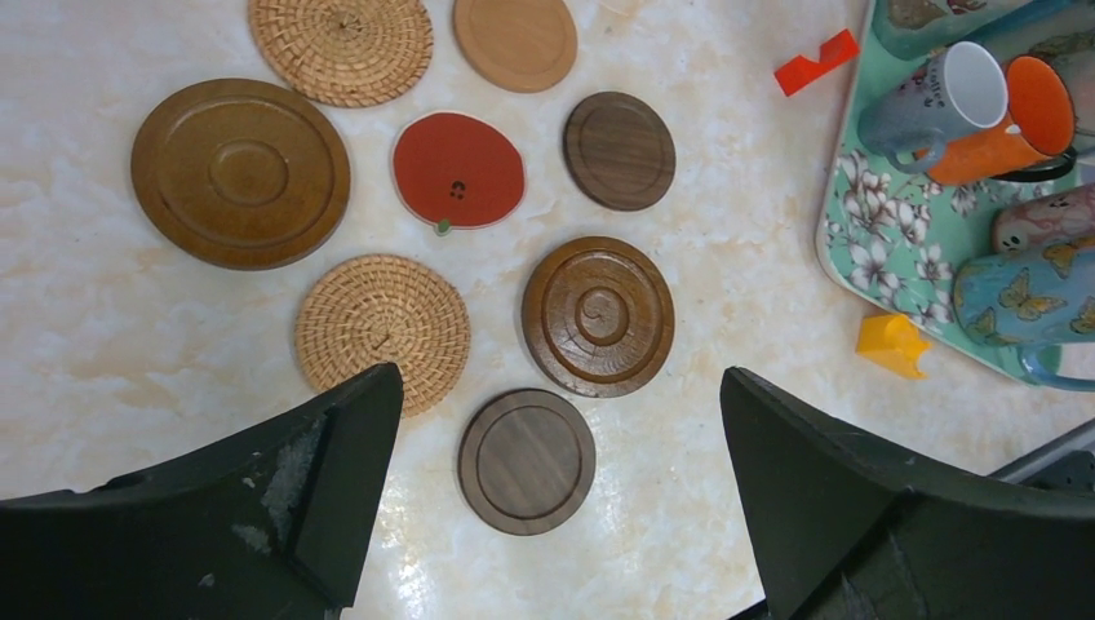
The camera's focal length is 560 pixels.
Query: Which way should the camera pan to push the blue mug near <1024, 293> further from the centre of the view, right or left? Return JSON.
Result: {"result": "left"}
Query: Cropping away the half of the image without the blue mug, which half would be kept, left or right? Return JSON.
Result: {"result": "right"}
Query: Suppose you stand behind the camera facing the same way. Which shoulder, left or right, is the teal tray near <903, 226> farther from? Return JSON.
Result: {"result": "left"}
